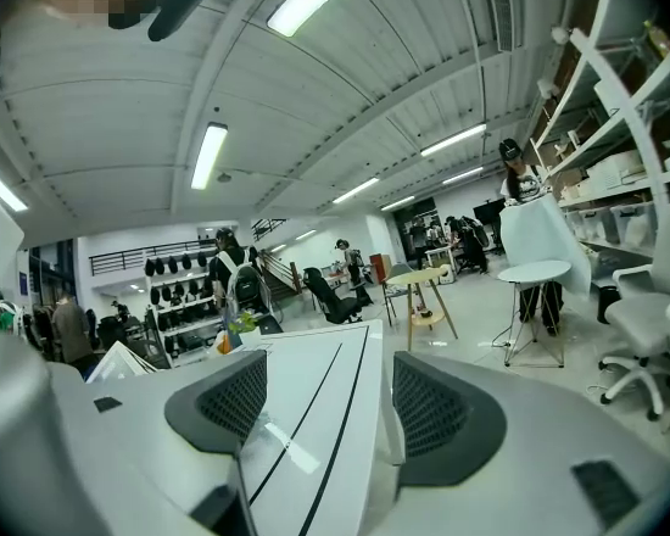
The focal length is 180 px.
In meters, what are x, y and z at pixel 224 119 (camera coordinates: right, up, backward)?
(-1.194, 1.615, -1.477)

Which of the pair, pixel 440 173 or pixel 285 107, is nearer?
pixel 285 107

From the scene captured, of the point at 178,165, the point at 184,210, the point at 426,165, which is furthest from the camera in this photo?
the point at 426,165

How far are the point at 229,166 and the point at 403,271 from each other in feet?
9.901

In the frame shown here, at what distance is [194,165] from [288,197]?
7.349ft

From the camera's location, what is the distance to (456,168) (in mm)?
3942

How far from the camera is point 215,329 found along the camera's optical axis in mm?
2792

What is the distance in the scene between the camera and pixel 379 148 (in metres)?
2.918

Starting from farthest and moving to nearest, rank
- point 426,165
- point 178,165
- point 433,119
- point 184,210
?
point 426,165
point 184,210
point 433,119
point 178,165

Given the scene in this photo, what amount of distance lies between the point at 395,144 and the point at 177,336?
4853 millimetres

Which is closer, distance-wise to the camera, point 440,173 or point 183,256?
point 183,256

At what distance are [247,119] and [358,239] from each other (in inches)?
130.33

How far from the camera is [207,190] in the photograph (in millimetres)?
2641

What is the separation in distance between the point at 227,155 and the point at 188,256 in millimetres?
1658

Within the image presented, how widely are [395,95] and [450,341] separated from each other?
2.816 meters

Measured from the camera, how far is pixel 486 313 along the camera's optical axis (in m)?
1.796

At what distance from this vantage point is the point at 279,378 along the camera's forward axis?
1.402 feet

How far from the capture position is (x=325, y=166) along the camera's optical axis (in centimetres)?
314.3

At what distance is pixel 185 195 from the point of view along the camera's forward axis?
97.78 inches

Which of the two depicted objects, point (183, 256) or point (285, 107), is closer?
point (285, 107)

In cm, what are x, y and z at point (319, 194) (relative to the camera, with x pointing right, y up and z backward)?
(-36.9, 181.1, -430.7)

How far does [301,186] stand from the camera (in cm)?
366.0

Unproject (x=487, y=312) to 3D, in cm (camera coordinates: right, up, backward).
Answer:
(181.3, -53.6, -181.2)
